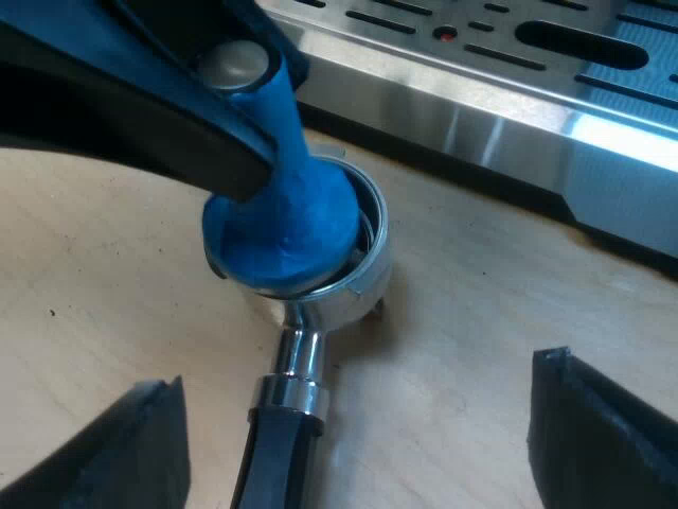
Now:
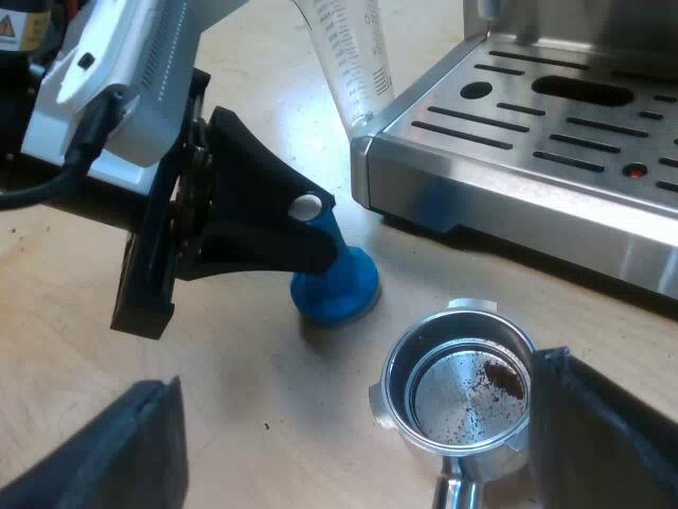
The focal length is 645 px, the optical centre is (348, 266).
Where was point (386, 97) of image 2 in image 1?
out of view
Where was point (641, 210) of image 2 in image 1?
[447, 73]
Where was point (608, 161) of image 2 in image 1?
[420, 23]
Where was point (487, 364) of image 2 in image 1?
hidden
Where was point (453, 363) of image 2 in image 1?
hidden
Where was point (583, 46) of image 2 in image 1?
out of view
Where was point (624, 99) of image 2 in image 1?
out of view
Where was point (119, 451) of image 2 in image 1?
on the gripper
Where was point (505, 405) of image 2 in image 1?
hidden
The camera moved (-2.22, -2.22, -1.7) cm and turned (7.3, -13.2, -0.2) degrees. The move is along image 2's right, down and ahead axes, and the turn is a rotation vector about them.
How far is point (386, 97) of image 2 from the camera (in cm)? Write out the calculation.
Match in image 1: out of view, so can't triangulate
Depth by eye: about 45.4 cm
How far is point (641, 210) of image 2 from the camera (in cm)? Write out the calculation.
Match in image 1: (447, 73)
Lens distortion: small
Without the rotation = (447, 73) rotated by (-7.3, 13.2, 0.2) degrees = (603, 151)
Parallax in y = 151 - 210 = -59 px
Pixels from centre = 151 - 266 = -115 px
Depth = (focal length * move down - pixels from centre * move ahead) / parallax = (645 * (-2.22) - (-115) * (-1.7)) / (-59) = (-1431.9 - 195.5) / (-59) = -1627.4 / (-59) = 27.6 cm
